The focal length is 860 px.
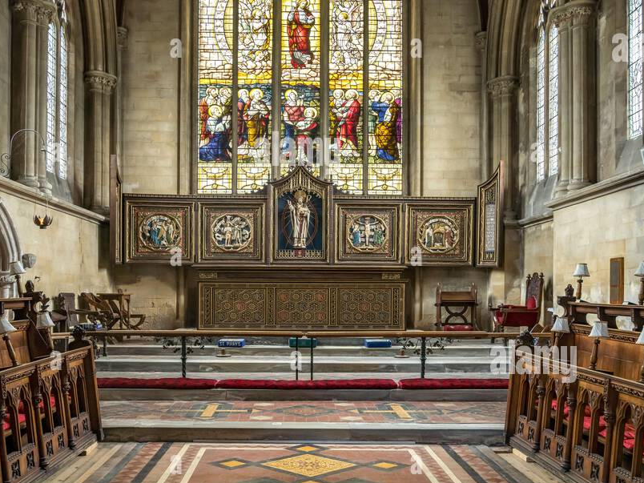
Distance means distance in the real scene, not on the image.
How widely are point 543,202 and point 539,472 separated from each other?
1186 centimetres

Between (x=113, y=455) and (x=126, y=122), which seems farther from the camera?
(x=126, y=122)

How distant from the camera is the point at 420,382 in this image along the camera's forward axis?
37.5 ft

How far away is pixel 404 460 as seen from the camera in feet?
26.0

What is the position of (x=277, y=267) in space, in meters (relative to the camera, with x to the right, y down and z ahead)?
(-1.01, 0.58, 19.53)

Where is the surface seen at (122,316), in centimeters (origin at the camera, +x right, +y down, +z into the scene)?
(-396, 149, 1696)

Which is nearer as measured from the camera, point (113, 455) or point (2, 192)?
point (113, 455)

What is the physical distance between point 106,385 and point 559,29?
1080 cm

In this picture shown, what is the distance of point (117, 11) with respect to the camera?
68.7ft

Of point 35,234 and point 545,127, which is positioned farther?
point 545,127

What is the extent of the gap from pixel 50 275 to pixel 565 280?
964 cm

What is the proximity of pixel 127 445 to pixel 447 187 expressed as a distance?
14.3m

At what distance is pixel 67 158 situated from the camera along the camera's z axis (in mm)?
19000

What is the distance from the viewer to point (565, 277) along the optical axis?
638 inches

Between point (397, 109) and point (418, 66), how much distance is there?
123 centimetres

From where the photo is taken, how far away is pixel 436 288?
20.2 meters

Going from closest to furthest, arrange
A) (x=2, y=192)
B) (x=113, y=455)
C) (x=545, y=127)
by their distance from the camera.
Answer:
(x=113, y=455) < (x=2, y=192) < (x=545, y=127)

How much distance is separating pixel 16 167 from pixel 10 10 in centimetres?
296

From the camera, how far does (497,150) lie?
2086 centimetres

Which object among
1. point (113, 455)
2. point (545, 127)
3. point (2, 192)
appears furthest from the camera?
point (545, 127)

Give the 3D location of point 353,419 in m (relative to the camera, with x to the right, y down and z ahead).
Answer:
(0.35, 1.98, 9.73)

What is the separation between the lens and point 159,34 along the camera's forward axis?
69.9 feet

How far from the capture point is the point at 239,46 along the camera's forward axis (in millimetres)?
21840
